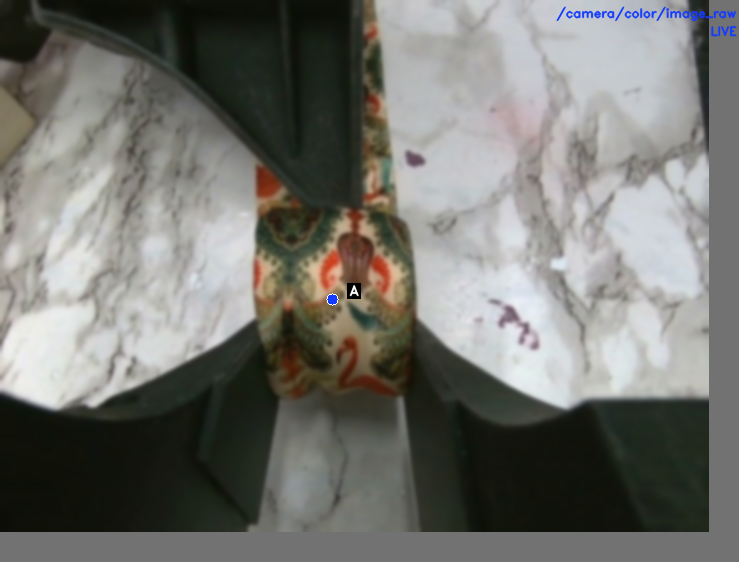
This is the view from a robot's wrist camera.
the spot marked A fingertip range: 38 mm
